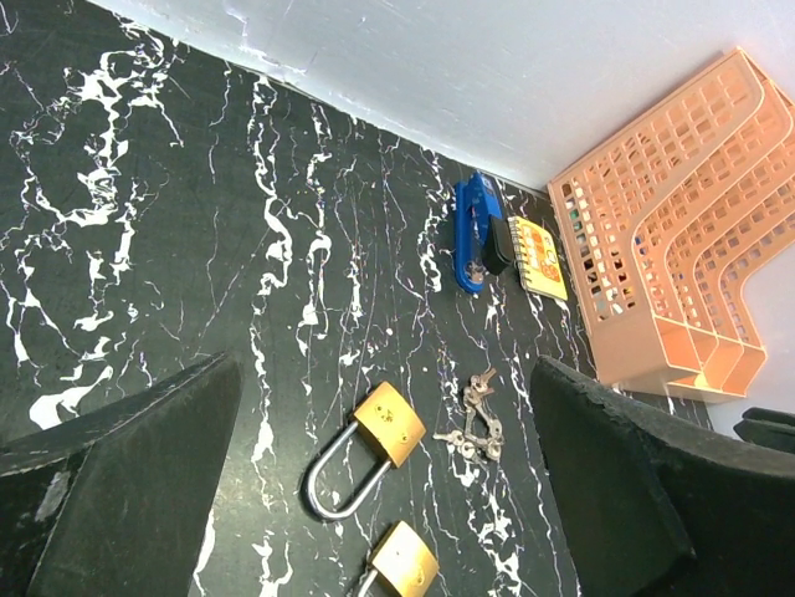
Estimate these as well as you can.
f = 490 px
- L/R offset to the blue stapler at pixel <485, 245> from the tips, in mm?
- right 101 mm
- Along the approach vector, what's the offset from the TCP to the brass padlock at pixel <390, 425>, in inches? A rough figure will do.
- 4 in
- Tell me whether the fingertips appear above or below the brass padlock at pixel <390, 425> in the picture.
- above
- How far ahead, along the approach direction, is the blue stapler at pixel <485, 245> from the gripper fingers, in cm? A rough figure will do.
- 30 cm
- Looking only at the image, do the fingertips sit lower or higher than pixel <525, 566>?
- higher
